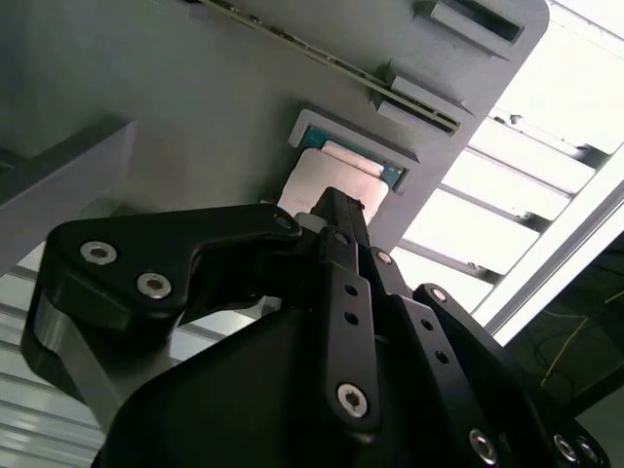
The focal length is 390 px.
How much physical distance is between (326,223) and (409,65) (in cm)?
7.7

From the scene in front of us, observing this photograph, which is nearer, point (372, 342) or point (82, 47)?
point (372, 342)

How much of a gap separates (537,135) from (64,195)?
0.672 feet

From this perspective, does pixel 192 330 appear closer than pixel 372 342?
No

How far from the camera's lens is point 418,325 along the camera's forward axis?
0.091 metres

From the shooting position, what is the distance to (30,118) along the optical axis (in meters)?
0.182

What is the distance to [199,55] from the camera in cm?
16.2

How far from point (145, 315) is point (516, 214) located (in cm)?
19.5

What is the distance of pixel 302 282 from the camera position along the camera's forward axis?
110mm

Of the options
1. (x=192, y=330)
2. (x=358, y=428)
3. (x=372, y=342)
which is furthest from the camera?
(x=192, y=330)

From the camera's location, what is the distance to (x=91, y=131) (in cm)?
16.3

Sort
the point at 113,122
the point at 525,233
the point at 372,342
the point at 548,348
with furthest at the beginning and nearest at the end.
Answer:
the point at 548,348
the point at 525,233
the point at 113,122
the point at 372,342

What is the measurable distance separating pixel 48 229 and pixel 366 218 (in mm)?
129

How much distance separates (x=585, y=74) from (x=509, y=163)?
4.6 centimetres

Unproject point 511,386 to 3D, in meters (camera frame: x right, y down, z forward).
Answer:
(0.047, 0.036, 0.090)

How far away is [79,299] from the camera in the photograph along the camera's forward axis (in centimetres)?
6.7

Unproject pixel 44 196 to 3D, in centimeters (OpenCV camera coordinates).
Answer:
(-9.0, -1.2, 12.9)

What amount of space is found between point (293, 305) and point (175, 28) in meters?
0.126

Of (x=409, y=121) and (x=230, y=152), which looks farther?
(x=230, y=152)

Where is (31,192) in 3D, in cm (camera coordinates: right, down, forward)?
(-8.9, -1.3, 12.2)

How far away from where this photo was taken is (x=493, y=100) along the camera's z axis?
6.48 inches

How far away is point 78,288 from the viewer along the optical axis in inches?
2.61

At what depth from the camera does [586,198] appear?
0.194m
